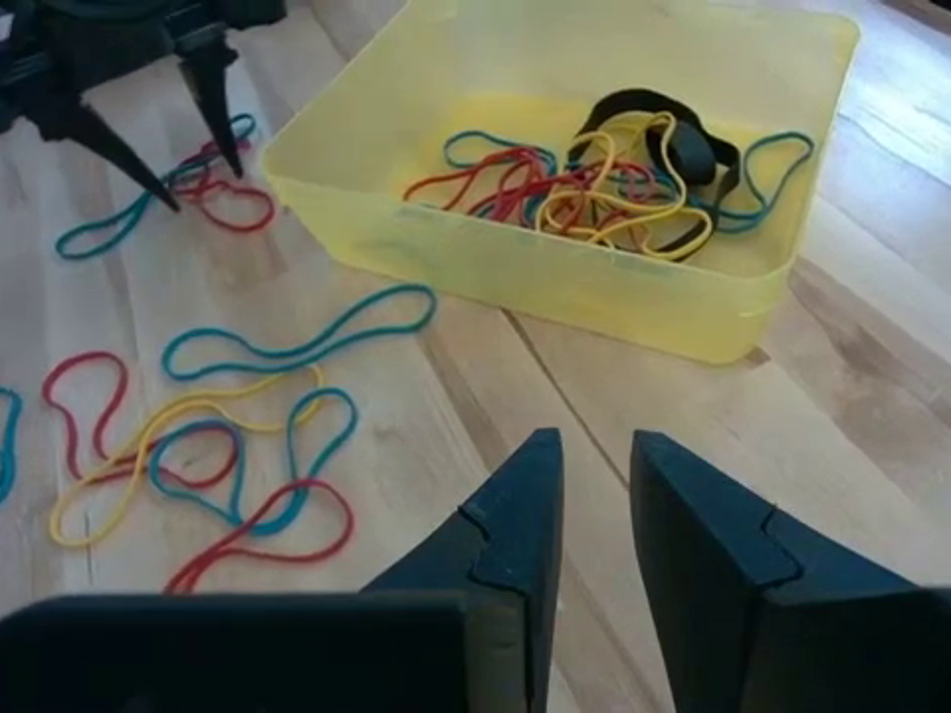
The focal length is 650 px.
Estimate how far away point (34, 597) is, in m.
0.265
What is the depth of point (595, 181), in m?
0.331
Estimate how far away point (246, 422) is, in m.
0.302
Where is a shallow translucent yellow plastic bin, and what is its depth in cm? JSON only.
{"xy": [498, 66], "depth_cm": 42.1}
